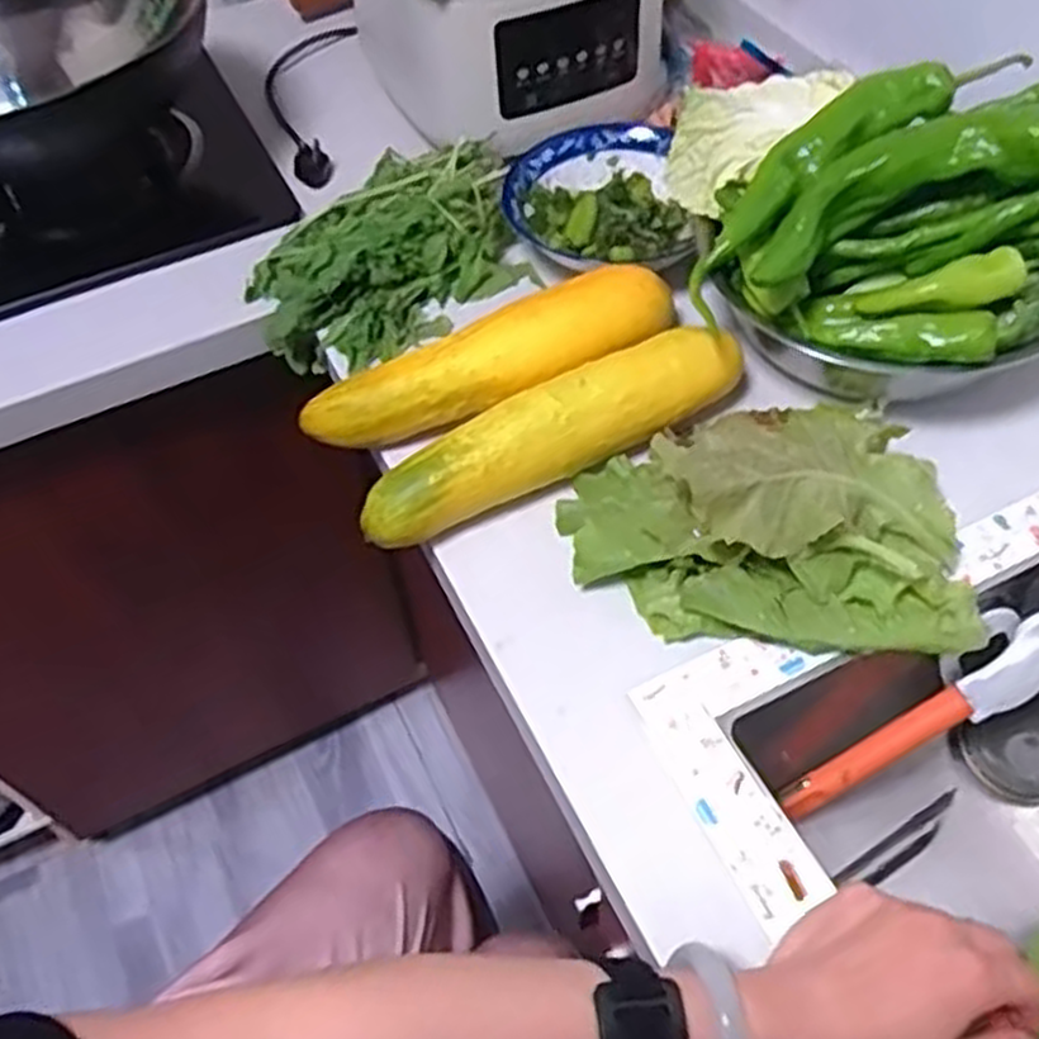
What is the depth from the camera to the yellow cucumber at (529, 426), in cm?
61.4
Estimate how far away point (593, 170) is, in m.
0.728
